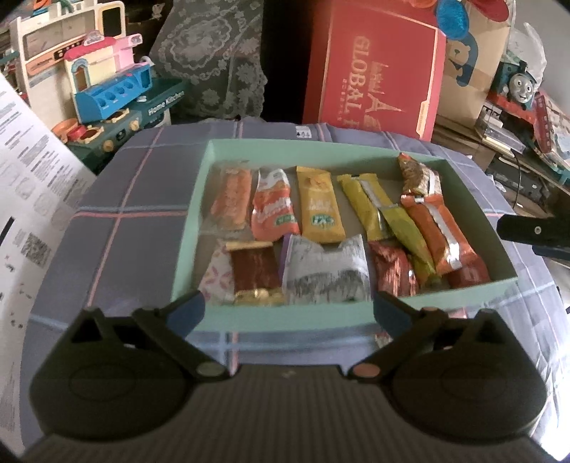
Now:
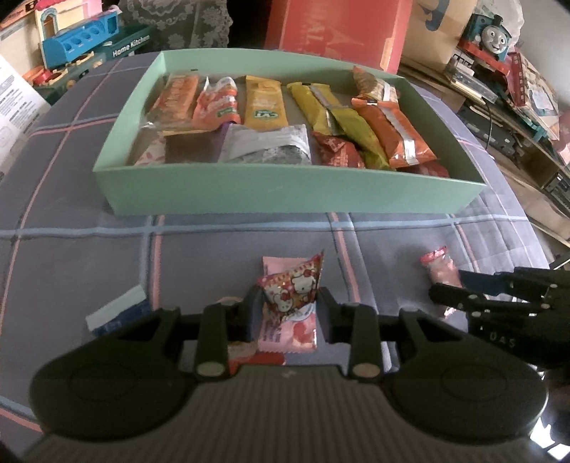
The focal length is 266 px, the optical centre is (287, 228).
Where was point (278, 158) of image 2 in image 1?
[341, 280]
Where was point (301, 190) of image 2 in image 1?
[363, 315]
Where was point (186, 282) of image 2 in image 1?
hidden
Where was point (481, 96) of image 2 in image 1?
[510, 148]
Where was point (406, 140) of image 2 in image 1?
[451, 243]
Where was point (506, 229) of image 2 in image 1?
[533, 304]
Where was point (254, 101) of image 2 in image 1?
[309, 203]
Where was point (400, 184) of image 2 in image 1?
[446, 298]
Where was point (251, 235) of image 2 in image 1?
[317, 352]
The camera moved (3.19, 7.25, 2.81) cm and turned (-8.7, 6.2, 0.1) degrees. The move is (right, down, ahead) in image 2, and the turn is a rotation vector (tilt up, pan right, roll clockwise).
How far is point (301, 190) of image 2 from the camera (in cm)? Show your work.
Match in image 1: (363, 315)
Lens distortion: too large to triangulate
Depth ≈ 20.8 cm
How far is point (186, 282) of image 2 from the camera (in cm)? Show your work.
Match in image 1: hidden, so can't triangulate
Depth ≈ 18.1 cm
